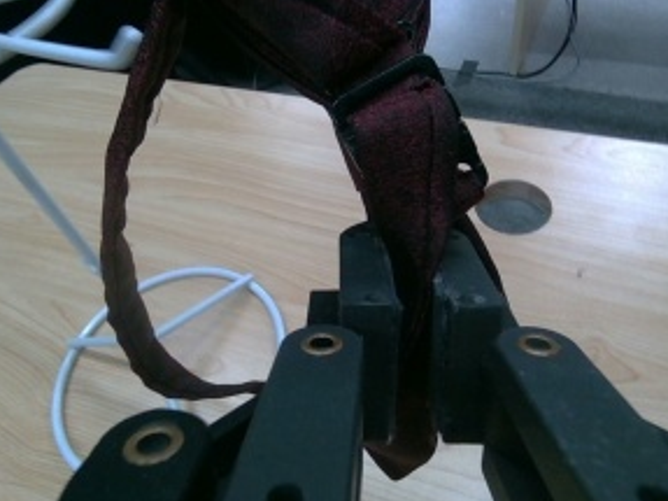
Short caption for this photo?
Gripper holding a dark red strap
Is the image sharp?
No, it looks somewhat soft and grainy, with limited fine detail.
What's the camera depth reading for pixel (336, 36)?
Approx. 8.1 cm.
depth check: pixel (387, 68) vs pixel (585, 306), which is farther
Pixel (585, 306).
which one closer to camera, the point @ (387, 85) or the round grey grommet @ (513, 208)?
The point @ (387, 85).
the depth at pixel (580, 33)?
Approx. 153.9 cm.
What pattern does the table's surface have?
It has a light wood-grain pattern.
